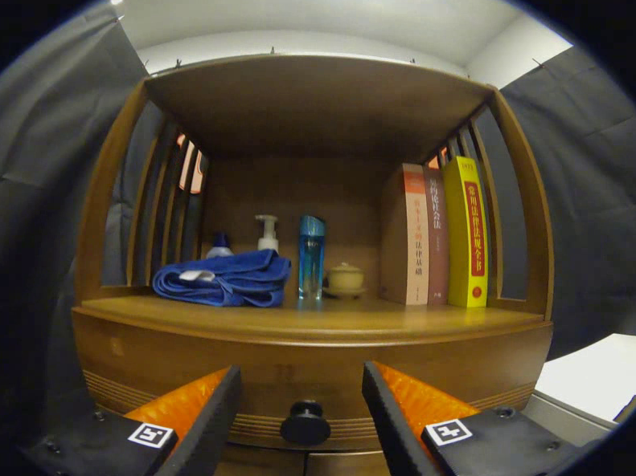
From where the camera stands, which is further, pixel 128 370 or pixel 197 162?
pixel 197 162

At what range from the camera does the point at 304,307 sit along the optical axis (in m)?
0.363

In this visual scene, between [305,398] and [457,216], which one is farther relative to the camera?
[457,216]

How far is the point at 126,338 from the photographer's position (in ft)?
0.647

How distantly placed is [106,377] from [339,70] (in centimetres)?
55.0

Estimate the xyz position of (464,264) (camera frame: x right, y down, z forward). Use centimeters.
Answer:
(22.8, 4.1, 36.3)

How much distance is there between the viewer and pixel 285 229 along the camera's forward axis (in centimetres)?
59.3

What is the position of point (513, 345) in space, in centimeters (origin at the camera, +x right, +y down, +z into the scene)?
(22.8, 13.0, 21.3)

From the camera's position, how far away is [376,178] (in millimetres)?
621

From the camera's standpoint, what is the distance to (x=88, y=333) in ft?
0.630

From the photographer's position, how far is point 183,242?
1.621 ft

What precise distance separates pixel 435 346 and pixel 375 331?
62 mm

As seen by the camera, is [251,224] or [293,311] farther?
[251,224]

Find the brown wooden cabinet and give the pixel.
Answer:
(307,351)

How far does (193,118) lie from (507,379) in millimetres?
683

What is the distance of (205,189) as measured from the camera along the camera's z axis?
1.952ft

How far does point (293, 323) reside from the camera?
9.79 inches

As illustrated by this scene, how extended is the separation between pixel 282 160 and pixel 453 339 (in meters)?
0.571
